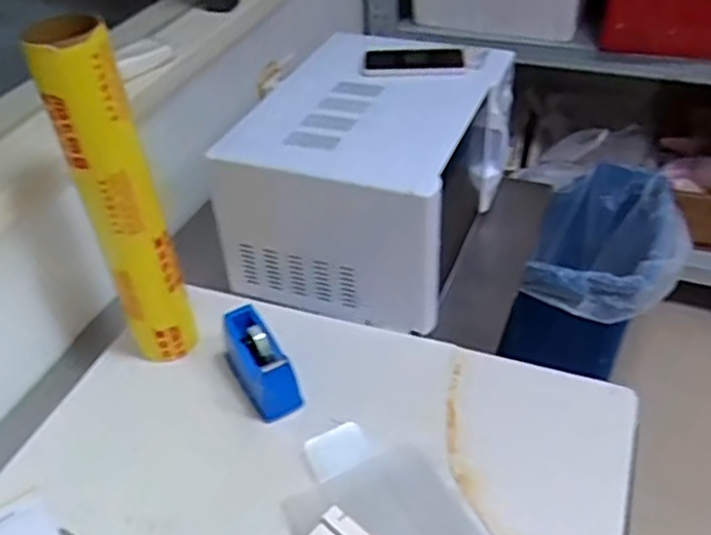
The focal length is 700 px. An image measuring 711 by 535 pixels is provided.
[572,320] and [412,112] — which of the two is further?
[572,320]

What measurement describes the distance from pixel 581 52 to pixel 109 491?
1.440 metres

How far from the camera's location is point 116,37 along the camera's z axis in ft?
4.528

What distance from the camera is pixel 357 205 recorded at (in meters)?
0.909

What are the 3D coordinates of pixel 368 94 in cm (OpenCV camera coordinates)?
(1.9, -26.2, 106.2)

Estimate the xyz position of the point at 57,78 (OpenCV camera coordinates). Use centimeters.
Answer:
(-30.6, -19.4, 71.9)

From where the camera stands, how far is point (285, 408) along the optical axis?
0.889 meters

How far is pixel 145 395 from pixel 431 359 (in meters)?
0.404

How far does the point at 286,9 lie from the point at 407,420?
37.26 inches

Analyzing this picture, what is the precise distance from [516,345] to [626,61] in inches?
28.32

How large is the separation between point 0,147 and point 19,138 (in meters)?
0.027

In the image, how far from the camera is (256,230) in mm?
1002

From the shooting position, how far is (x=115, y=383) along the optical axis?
3.157 feet

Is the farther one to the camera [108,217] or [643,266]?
[643,266]

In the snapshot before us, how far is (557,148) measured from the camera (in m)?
1.948

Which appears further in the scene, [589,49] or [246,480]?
[589,49]

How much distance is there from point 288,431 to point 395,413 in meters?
0.253

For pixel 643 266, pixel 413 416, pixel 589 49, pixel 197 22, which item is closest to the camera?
pixel 413 416

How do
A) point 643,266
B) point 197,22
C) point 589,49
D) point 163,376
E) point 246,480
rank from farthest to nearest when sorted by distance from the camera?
point 589,49, point 643,266, point 197,22, point 163,376, point 246,480

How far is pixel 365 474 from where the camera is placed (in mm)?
807

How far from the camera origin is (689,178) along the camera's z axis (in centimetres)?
187.9

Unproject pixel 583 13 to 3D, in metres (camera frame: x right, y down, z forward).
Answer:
(0.526, -0.585, 1.619)

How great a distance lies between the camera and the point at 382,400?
109.4 cm
